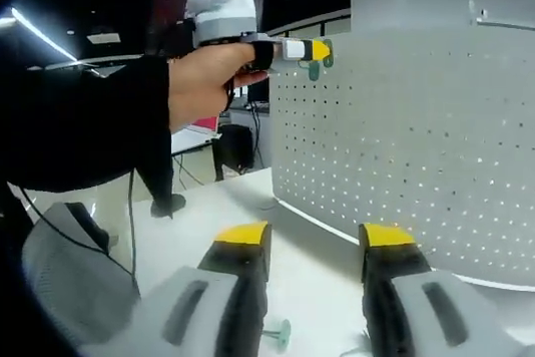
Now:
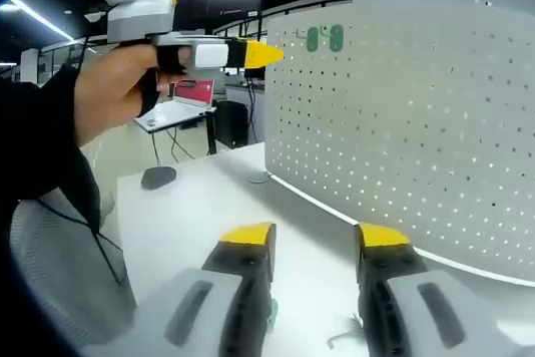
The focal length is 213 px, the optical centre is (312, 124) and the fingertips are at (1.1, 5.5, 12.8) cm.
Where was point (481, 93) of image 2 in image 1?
[479, 114]
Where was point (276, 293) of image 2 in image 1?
[287, 314]
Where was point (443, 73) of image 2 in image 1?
[441, 97]
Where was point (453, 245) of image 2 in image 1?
[458, 260]
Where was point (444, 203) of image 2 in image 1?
[447, 221]
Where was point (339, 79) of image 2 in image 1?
[341, 106]
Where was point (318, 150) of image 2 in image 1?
[324, 177]
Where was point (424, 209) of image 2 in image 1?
[428, 228]
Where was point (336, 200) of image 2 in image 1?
[343, 223]
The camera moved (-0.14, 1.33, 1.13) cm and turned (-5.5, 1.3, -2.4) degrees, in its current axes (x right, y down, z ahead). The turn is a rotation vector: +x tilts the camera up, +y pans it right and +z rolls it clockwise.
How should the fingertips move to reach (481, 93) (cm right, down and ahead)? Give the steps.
In image 1: (479, 114)
Lens distortion: too large to triangulate
Estimated depth ≈ 19.0 cm
Right of the camera ≈ 20.0 cm
Down from the camera ≈ -3.7 cm
From the fingertips = (right, down, depth) - fingertips = (20.0, -3.7, 19.0) - (1.1, 5.5, 12.8) = (18.9, -9.2, 6.2) cm
Would closing now pinch that exact spot? no
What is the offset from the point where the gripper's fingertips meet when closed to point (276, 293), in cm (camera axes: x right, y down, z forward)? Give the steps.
In image 1: (287, 314)
Lens distortion: too large to triangulate
Estimated depth ≈ 20.4 cm
Right of the camera ≈ -4.5 cm
Down from the camera ≈ 21.5 cm
From the fingertips = (right, down, depth) - fingertips = (-4.5, 21.5, 20.4) - (1.1, 5.5, 12.8) = (-5.6, 16.0, 7.6) cm
Would closing now pinch that exact spot? no
